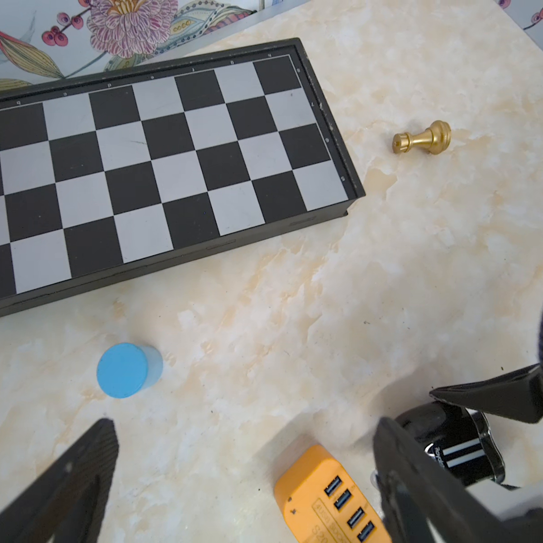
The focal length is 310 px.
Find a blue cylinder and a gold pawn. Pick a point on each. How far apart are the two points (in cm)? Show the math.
Blue cylinder: at (127, 370), depth ≈ 18.0 cm
Gold pawn: at (423, 137), depth ≈ 29.6 cm
Difference across the image ≈ 29.8 cm
Depth difference = 29.6 - 18.0 = 11.6 cm
Distance = √(difference across the image² + depth difference²) = √(29.8² + 11.6²) = 32.0 cm
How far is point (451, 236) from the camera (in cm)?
28.9
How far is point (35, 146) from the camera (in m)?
0.234
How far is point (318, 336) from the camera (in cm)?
25.4
